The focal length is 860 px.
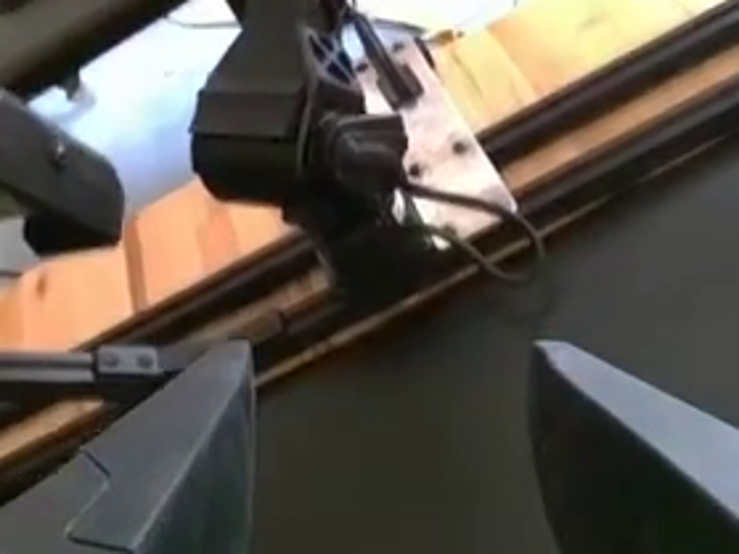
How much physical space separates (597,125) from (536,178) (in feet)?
0.172

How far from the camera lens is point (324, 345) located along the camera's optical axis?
0.508m

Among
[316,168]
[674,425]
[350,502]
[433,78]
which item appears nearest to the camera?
[674,425]

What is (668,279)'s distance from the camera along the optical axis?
0.453 m

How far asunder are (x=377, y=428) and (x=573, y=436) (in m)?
0.382

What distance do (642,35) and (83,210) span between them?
437mm

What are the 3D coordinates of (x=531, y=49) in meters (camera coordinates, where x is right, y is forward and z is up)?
(0.109, 0.579, 0.154)

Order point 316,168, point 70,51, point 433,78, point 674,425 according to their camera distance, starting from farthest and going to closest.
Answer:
point 70,51, point 433,78, point 316,168, point 674,425

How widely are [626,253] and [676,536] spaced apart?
0.414 m

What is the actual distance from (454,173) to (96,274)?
0.919 ft

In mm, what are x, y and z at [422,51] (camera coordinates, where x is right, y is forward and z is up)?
(37, 599, 158)

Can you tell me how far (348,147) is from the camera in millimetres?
408

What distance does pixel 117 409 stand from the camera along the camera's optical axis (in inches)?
20.98

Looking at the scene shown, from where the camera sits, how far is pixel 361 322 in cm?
50.5

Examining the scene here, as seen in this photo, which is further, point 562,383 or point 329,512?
point 329,512

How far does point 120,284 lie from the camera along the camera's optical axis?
0.600 metres

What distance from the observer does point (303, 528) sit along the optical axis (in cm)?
45.4

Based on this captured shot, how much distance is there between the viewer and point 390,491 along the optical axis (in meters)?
0.447

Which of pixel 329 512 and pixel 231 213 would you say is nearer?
pixel 329 512

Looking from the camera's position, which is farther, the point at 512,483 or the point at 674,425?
the point at 512,483

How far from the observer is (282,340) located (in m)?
0.508

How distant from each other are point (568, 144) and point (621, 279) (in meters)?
0.097

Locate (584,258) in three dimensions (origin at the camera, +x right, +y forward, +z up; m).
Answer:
(0.117, 0.478, 0.011)
